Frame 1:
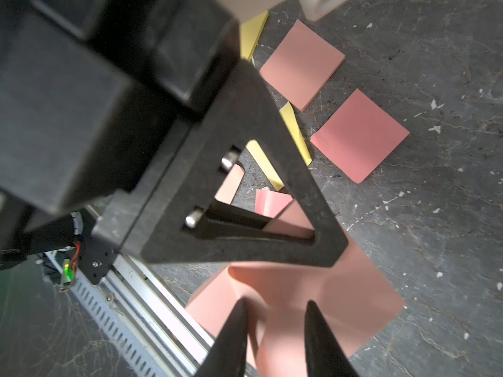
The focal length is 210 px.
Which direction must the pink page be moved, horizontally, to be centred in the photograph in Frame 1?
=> Left
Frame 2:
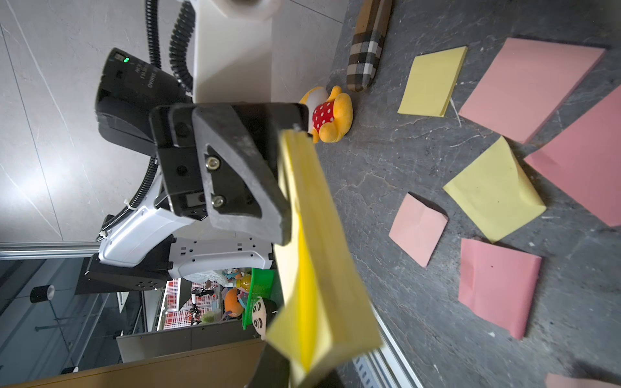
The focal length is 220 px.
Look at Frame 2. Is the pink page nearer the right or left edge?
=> Right
